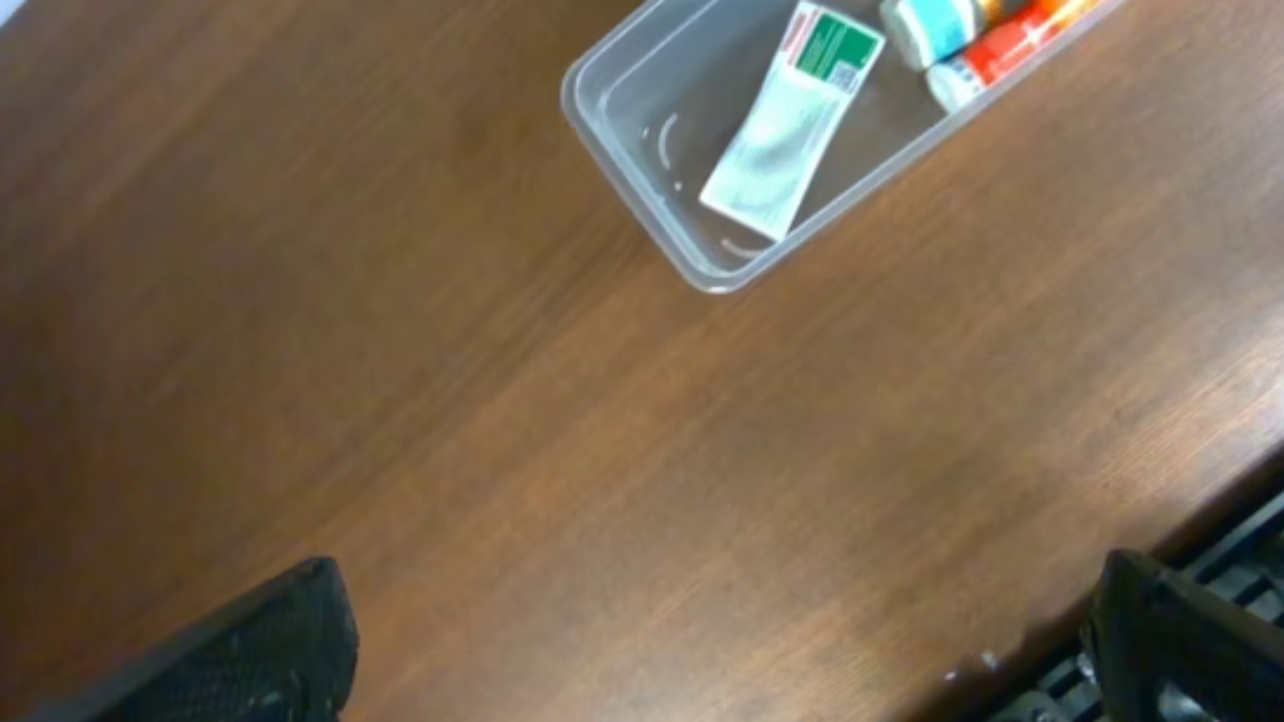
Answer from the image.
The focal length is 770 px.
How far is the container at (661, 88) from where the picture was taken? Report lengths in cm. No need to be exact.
42cm
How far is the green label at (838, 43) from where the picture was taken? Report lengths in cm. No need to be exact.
41cm
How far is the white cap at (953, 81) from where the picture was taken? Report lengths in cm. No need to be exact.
40cm
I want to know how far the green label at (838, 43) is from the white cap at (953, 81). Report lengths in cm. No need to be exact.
6cm
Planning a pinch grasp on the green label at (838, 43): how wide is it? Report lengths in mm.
33mm
